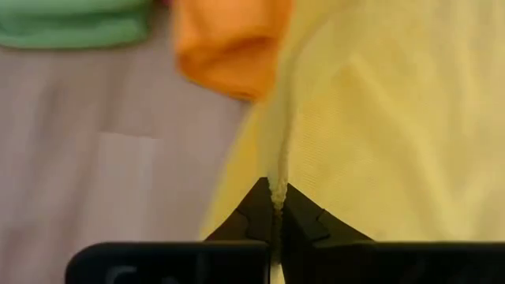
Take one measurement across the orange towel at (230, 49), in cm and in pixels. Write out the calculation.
Actual size ≈ 7.5 cm
Endpoints: (176, 49), (278, 49)
Size in the image = 278 - 176 = 102 px
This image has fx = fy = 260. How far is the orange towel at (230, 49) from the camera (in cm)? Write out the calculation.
Distance = focal length · actual size / size in the image = 260 · 7.5 / 102 = 19.1 cm
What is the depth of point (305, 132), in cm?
19.2
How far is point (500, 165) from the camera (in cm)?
19.8
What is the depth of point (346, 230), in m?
0.063
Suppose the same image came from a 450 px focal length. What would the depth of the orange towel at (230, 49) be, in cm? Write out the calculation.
Distance = focal length · actual size / size in the image = 450 · 7.5 / 102 = 33.1 cm
